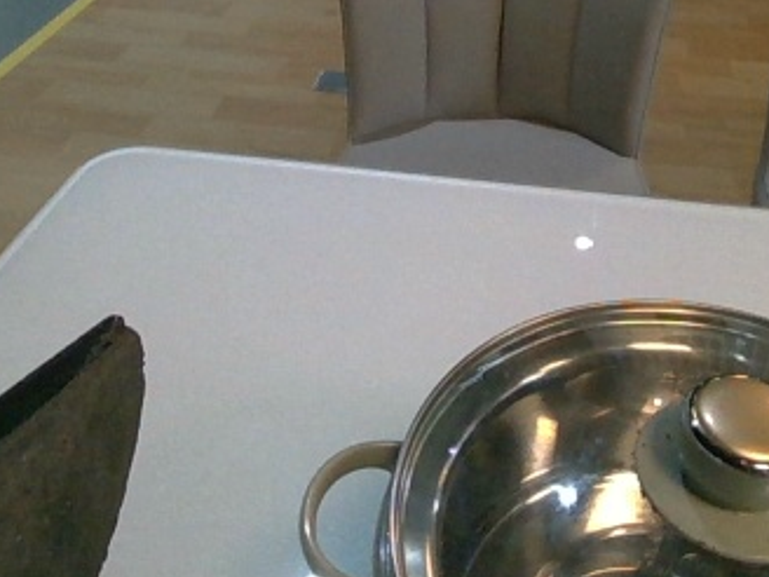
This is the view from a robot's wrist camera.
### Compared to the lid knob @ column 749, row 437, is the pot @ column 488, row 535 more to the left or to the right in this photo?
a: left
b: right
a

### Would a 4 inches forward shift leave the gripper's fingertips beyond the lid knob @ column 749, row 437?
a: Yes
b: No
b

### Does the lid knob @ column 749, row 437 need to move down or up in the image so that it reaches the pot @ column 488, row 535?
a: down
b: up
a

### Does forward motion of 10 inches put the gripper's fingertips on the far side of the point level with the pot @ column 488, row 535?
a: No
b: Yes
b

